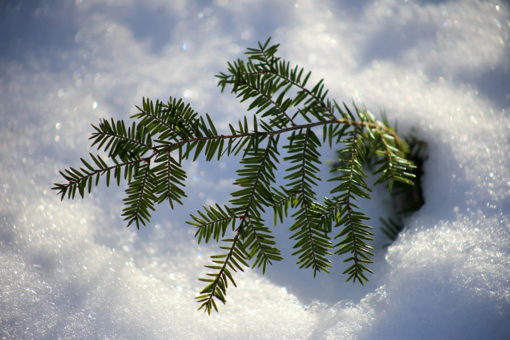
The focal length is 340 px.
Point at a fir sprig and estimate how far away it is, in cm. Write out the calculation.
Position in the image: (257, 177)
Endpoints: (66, 171), (410, 177)
Size in the image = √((410 − 66)² + (177 − 171)²) = 344 px
Actual size ≈ 21.0 cm
Distance from the camera = focal length × actual size ÷ size in the image = 340 × 21.0 ÷ 344 = 20.8 cm
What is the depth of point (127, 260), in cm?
29.2
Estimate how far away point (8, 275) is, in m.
0.261
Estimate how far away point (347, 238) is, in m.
0.206
